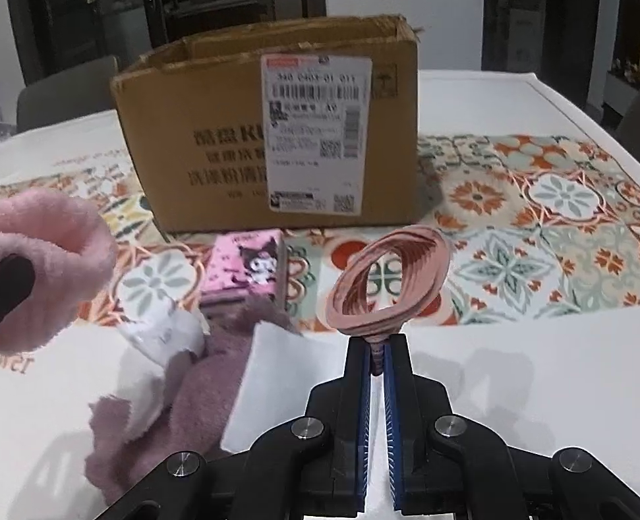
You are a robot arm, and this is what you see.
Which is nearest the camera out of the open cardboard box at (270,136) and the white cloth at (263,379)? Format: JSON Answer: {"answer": "white cloth"}
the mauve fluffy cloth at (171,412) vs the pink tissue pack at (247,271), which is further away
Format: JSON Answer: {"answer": "pink tissue pack"}
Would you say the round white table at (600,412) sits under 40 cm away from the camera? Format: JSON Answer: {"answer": true}
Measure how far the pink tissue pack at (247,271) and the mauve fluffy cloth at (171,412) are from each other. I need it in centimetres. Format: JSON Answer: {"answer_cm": 11.0}
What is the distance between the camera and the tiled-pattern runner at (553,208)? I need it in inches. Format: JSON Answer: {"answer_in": 12.5}
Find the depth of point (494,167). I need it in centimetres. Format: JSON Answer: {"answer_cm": 38.0}
